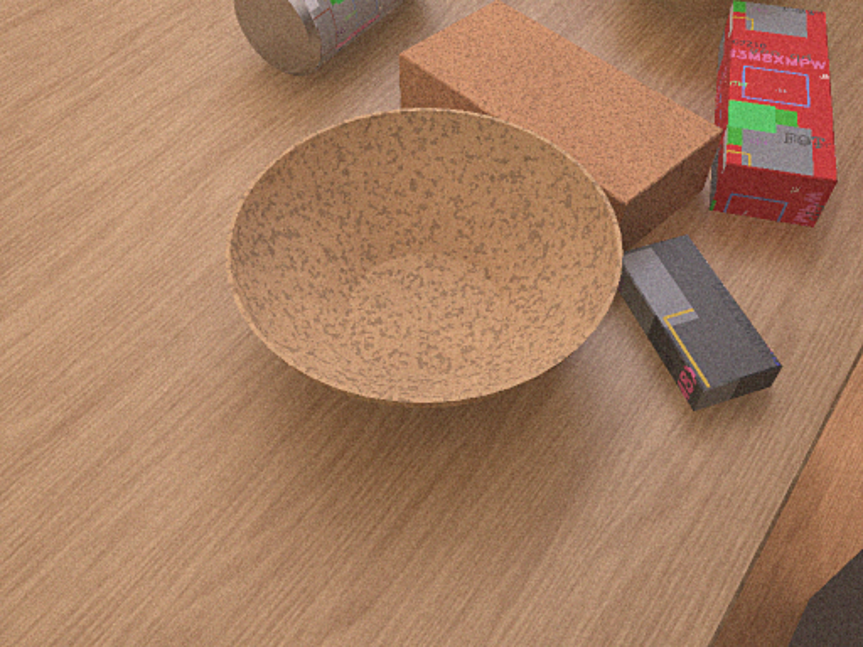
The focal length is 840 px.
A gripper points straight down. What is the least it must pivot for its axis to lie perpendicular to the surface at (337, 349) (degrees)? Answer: 41
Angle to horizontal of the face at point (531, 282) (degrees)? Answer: 41
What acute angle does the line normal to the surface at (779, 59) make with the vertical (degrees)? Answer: 0
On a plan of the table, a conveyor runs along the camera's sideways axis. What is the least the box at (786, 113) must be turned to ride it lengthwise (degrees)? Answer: 76
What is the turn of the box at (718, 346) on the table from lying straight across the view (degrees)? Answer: 71
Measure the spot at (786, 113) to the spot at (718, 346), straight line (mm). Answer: 150
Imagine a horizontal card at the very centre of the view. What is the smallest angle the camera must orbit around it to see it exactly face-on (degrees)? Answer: 37
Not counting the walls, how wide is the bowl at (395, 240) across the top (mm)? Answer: 163
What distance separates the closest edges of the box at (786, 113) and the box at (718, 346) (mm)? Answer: 39
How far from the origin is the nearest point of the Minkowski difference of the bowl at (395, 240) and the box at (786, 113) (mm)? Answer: 83
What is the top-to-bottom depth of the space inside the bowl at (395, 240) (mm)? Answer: 52
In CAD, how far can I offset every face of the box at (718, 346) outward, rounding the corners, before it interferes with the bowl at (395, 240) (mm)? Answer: 28
